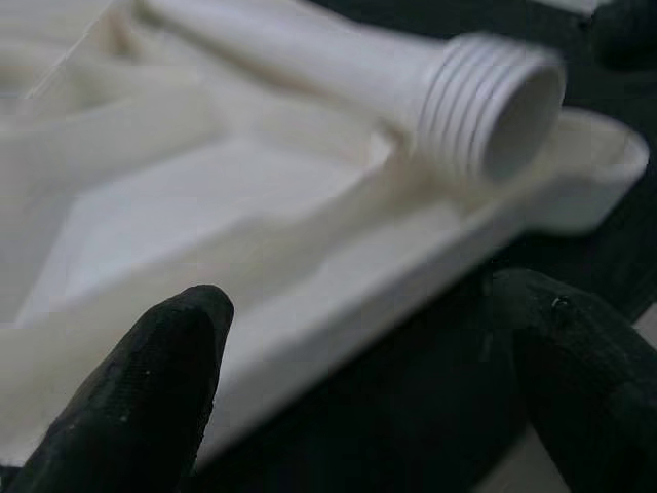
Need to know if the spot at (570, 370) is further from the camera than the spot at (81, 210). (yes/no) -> no
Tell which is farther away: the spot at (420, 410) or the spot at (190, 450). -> the spot at (420, 410)
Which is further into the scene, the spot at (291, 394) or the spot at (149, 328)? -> the spot at (291, 394)
